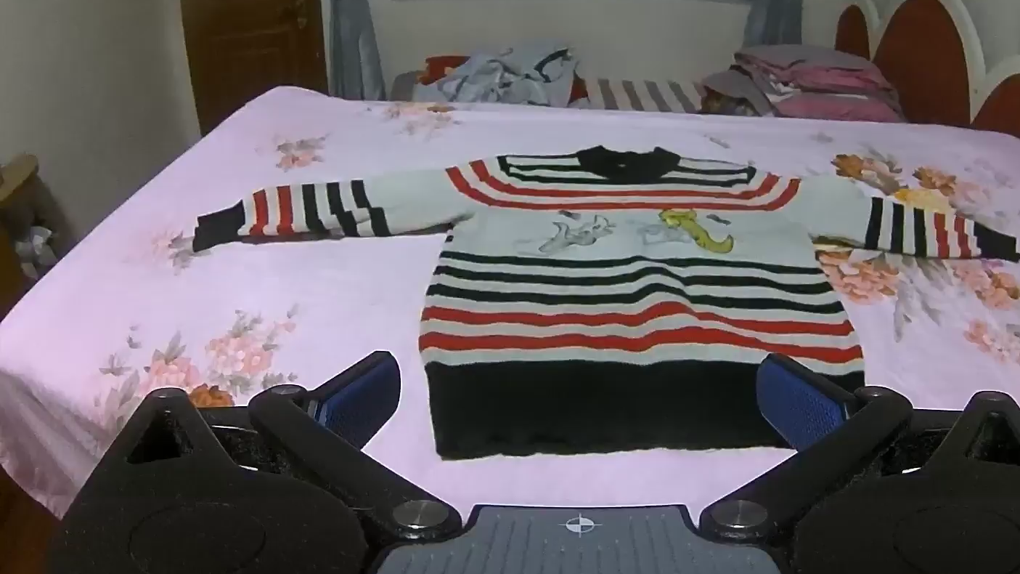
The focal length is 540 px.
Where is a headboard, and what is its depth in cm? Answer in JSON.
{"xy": [925, 50], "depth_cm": 156.8}
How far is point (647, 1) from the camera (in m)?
2.256
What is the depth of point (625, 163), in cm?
83.5
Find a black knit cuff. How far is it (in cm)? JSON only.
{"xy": [219, 227], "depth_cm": 59.9}
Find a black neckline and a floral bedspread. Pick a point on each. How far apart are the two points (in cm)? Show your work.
Black neckline: at (615, 165), depth ≈ 82.9 cm
Floral bedspread: at (135, 312), depth ≈ 44.3 cm
Difference across the image ≈ 57.8 cm
Depth difference = 82.9 - 44.3 = 38.6 cm
Straight-line distance = √(difference across the image² + depth difference²) = √(57.8² + 38.6²) = 69.5 cm
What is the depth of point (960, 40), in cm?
136.8
